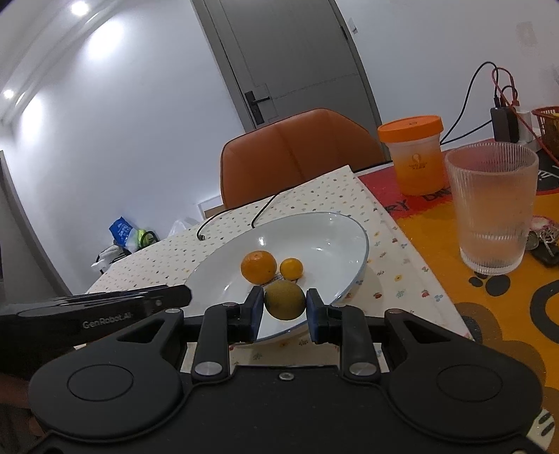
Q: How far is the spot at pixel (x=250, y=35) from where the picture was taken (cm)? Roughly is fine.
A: 139 cm
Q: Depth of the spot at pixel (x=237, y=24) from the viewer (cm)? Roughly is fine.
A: 135 cm
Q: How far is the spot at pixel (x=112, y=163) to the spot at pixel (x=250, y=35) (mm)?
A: 1405 mm
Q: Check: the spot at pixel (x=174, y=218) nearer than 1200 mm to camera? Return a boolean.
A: False
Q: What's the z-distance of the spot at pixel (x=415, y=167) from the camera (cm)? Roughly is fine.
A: 33 cm
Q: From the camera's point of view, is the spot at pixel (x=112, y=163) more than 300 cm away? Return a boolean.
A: False
